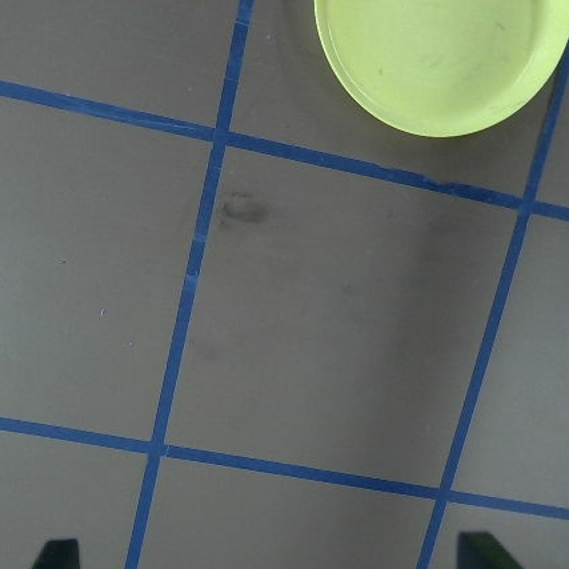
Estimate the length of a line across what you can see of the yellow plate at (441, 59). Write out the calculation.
Real size ~ 15.9 cm
Edge pixels: (332, 69), (555, 69)
Apparent size = 555 - 332 = 223 px
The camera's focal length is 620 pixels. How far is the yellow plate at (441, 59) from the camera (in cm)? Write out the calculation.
Distance from the camera = focal length * real size / apparent size = 620 * 15.9 / 223 = 44.2 cm
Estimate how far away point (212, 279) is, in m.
0.46
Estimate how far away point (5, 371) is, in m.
0.46
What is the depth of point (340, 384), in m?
0.48
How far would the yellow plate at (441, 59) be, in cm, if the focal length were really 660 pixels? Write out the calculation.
Distance from the camera = focal length * real size / apparent size = 660 * 15.9 / 223 = 47.1 cm
